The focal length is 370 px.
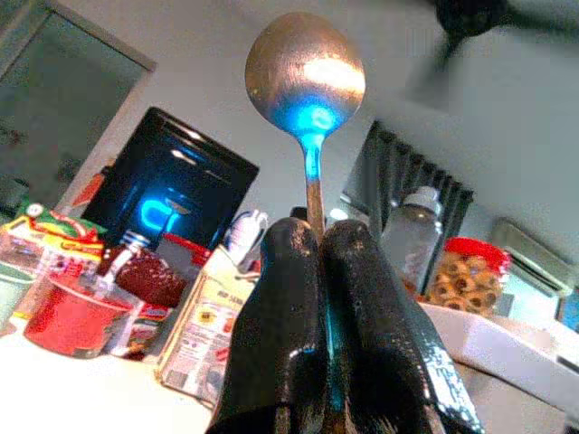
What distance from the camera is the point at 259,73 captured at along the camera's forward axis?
0.131 meters

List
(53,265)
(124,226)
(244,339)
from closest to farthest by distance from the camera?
(244,339), (53,265), (124,226)

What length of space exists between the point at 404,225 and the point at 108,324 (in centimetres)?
52.3

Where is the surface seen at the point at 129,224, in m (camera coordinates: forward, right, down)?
(0.766, -0.334, 0.026)

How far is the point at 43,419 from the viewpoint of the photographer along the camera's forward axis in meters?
0.341

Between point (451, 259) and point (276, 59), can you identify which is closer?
point (276, 59)

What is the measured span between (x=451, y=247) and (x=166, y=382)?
1.649ft

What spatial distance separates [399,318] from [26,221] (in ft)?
2.251

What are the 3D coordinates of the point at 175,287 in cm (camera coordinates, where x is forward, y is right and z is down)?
(65.5, -20.4, 13.4)

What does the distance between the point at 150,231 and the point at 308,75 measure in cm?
73.1

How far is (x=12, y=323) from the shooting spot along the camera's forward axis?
1.752ft

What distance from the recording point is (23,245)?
56.0 cm

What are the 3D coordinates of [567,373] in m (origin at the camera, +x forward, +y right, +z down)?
(0.327, 0.251, 0.145)

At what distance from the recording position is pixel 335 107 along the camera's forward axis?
5.17 inches

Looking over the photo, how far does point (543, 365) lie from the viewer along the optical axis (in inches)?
12.50

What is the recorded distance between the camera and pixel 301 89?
12.6 centimetres

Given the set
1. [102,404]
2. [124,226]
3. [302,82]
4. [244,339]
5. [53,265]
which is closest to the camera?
[244,339]

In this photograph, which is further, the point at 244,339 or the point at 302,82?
the point at 302,82

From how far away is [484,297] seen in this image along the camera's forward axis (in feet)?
1.803

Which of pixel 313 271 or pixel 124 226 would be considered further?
pixel 124 226

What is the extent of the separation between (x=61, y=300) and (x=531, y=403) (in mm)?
558

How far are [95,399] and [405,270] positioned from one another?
49.9 cm

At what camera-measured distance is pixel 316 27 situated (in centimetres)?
13.3
